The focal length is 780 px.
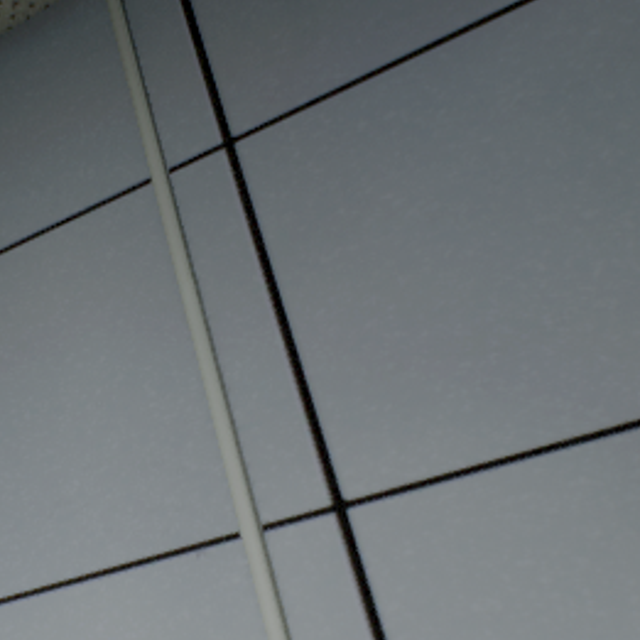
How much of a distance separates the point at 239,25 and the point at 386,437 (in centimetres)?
59

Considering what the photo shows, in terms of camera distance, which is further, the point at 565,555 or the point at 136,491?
the point at 136,491

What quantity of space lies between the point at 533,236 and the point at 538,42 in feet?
0.76

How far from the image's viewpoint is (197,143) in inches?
41.6

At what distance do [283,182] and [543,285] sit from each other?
0.33 metres

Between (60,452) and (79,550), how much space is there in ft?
0.43

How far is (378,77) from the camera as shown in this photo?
3.33ft

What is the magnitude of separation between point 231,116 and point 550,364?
502 millimetres

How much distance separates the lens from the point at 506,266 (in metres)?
0.92

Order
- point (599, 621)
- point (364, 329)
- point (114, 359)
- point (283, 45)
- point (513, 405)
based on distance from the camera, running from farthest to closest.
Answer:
point (283, 45) > point (114, 359) > point (364, 329) > point (513, 405) > point (599, 621)

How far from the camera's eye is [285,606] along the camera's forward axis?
866mm

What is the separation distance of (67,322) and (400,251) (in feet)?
1.46

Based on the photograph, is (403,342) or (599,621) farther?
(403,342)

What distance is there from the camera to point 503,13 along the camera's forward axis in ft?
3.27

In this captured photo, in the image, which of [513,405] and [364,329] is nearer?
[513,405]

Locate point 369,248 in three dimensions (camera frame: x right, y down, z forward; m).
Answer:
(0.05, -0.08, 0.96)

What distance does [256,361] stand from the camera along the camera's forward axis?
0.95 m

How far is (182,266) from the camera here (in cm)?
99

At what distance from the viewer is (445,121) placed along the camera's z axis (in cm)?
98

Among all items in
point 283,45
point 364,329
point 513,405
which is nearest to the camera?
point 513,405

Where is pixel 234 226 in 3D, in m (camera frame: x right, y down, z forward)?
(-0.12, -0.12, 1.01)

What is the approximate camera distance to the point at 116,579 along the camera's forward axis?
3.01ft

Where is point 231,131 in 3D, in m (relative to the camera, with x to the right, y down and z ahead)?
(-0.12, -0.25, 1.05)
